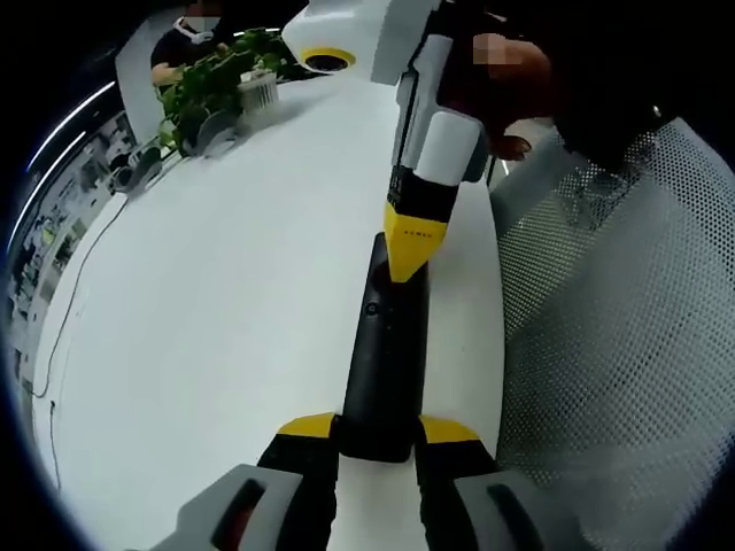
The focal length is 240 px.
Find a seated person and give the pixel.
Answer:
[184, 46]

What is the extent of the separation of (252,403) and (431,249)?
139mm

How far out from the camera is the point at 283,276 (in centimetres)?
17.5

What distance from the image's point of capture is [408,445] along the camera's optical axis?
10.8cm

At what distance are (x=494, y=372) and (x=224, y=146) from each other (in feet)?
1.851

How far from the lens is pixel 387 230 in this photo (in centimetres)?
12.5

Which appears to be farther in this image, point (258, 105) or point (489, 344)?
point (258, 105)

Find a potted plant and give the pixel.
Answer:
[213, 86]

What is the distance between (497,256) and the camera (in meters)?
0.184

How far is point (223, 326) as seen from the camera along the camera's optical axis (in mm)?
152

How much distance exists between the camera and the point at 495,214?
0.732 ft

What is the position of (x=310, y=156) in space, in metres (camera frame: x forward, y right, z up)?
(0.281, -0.093, 0.186)

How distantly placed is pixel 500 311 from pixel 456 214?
0.104 meters

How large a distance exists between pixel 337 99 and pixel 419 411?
70.6cm

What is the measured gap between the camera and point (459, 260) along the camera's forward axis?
0.597 feet

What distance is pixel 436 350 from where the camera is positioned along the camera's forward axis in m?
0.144

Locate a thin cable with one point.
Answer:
(67,313)

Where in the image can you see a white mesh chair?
(620, 344)

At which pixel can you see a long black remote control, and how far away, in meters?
(385, 344), 0.134 meters

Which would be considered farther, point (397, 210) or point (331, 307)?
point (331, 307)

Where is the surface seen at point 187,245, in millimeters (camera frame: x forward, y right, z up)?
(201, -210, 54)

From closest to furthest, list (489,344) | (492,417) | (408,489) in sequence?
(408,489) < (492,417) < (489,344)

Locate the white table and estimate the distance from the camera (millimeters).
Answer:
[230,299], 164 millimeters
